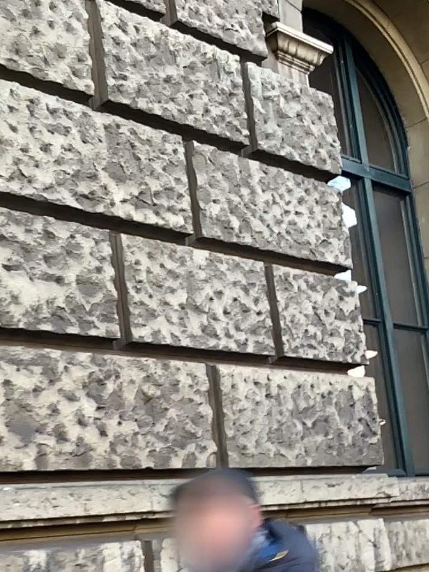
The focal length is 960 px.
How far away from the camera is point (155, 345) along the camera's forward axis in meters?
3.83

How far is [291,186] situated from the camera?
15.8ft

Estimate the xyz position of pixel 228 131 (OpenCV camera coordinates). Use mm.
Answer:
(65, -708, 4551)

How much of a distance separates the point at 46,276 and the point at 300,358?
140 cm

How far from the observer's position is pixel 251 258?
441cm

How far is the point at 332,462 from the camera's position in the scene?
14.5 ft

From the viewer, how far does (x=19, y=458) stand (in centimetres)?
325

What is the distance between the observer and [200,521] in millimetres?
2367

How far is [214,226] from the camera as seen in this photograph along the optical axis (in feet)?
14.1

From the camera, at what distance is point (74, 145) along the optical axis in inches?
151

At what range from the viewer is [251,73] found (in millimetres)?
4815

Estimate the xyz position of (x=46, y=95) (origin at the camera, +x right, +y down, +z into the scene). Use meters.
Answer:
(-0.64, -0.72, 3.81)

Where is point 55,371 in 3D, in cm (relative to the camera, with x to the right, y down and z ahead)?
(-57, 31, 345)
